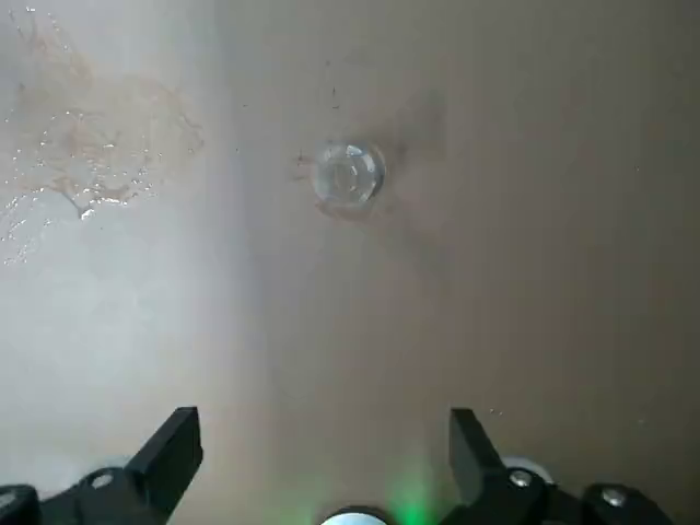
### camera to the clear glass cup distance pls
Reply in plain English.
Estimated at 0.567 metres.

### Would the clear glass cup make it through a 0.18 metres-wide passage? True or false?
True.

